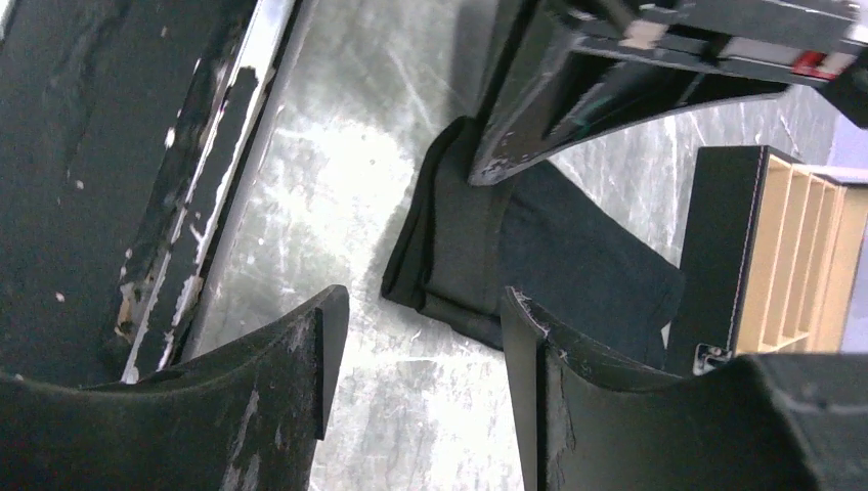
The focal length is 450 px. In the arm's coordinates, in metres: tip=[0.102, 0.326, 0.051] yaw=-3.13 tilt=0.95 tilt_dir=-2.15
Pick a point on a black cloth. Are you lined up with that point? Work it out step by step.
Black cloth: at (519, 234)
Where the gripper would land if lowered vertically: (364, 278)
Gap right in the picture ≈ 0.084 m
Gap up in the picture ≈ 0.013 m
Picture right, in the arm's axes = (cos(yaw), sin(yaw)) = (cos(-3.13), sin(-3.13)) = (-1.000, -0.012)
Picture up, in the arm's axes = (-sin(yaw), cos(yaw)) = (0.012, -1.000)
Move = gap right × picture right + gap up × picture up = 0.084 × (-1.000, -0.012) + 0.013 × (0.012, -1.000) = (-0.084, -0.014) m
Target = tip + move = (0.102, 0.326) + (-0.084, -0.014) = (0.018, 0.312) m
Length of the move = √((-0.084)² + (-0.014)²) = 0.085 m
Lined up (within 0.02 m)? 0.085 ≥ 0.02, so no
